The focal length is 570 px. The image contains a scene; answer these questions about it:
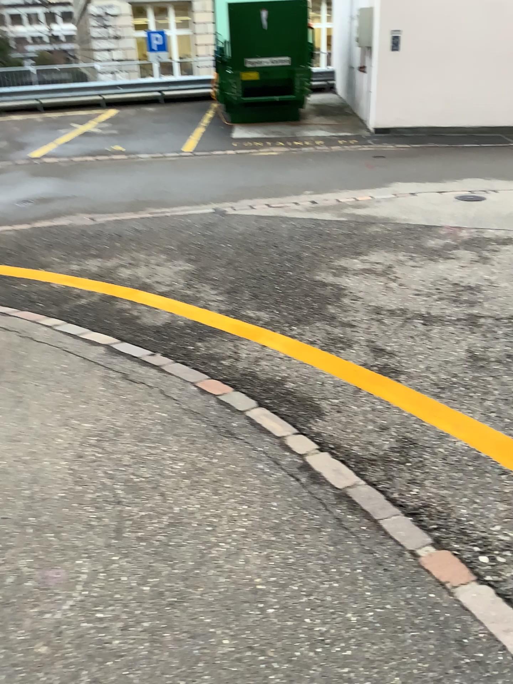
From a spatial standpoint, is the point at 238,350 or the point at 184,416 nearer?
the point at 184,416

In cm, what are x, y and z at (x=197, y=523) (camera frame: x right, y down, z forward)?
(-18, 59, 177)

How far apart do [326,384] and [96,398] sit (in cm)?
103

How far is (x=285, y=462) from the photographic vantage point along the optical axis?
6.67 feet

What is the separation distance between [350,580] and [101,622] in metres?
0.67

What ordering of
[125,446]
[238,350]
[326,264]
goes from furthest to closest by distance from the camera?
[326,264], [238,350], [125,446]

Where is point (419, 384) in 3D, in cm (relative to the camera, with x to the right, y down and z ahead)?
(74, 23, 255)

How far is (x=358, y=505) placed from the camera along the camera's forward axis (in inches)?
71.7

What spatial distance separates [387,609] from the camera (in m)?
1.46

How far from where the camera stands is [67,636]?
4.70ft

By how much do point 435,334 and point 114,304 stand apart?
195 centimetres

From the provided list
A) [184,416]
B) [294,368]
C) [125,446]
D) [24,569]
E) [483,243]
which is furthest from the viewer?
[483,243]

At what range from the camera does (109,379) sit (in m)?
2.63

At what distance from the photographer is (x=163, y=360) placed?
2.81 meters

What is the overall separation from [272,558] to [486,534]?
65cm

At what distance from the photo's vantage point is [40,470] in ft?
6.66

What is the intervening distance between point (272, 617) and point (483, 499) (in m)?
0.83

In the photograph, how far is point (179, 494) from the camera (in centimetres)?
190

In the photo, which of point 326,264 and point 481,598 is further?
point 326,264

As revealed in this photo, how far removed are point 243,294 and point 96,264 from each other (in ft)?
4.35

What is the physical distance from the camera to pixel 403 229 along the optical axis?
489 centimetres

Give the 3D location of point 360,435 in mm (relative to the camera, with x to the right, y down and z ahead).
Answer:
(411, 394, 2205)
